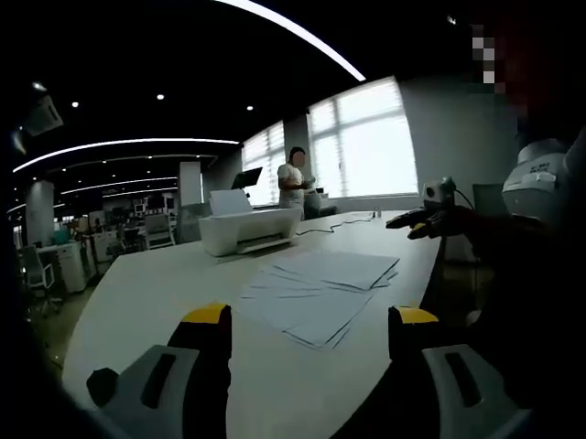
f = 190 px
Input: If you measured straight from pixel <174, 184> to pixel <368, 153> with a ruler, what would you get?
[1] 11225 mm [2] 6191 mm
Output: [2]
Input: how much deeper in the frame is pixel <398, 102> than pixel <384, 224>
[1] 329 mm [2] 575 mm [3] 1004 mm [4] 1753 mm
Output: [3]
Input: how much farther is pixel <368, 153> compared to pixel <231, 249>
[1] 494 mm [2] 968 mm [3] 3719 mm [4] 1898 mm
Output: [4]
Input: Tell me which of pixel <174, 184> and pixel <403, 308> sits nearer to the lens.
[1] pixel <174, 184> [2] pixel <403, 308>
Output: [2]
